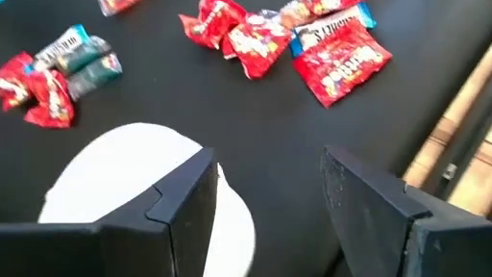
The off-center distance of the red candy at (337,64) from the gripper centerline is 8.5 cm to the right.
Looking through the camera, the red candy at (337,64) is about 32.0 cm away.
